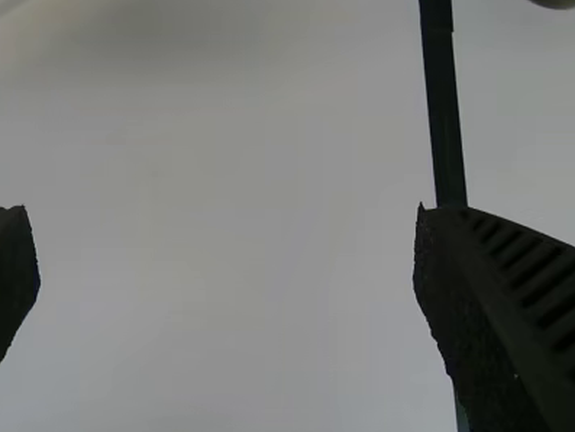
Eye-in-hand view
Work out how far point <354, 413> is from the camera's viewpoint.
I'd say 31.9 centimetres.
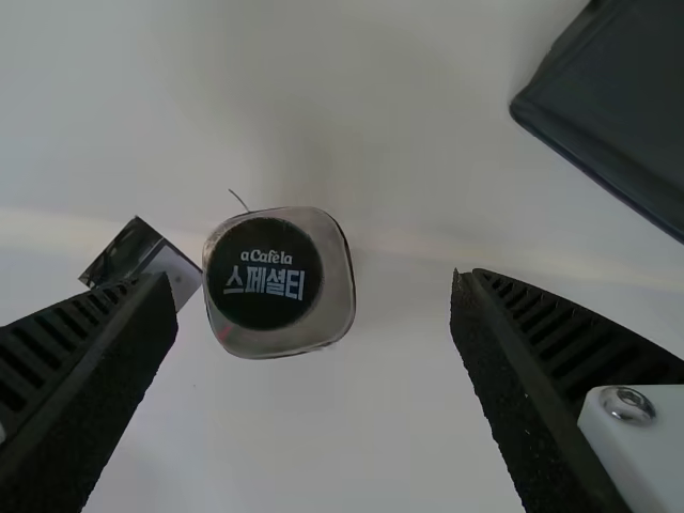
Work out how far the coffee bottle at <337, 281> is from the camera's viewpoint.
I'd say 17.3 centimetres.
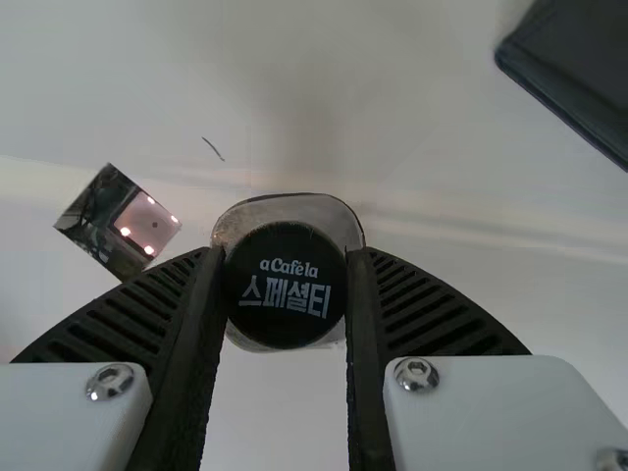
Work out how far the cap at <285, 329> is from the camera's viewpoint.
I'd say 11.1 centimetres.
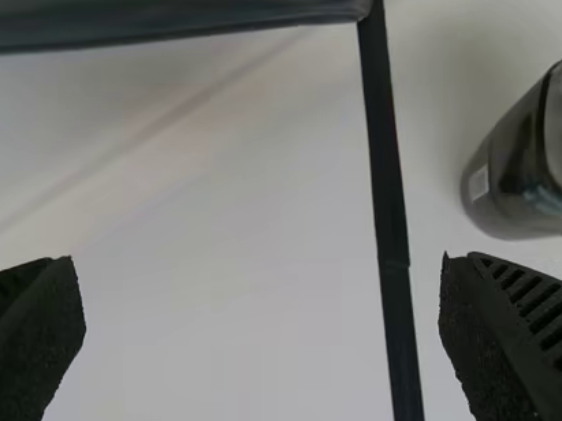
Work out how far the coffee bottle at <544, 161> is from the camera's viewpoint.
I'd say 21.1 centimetres.
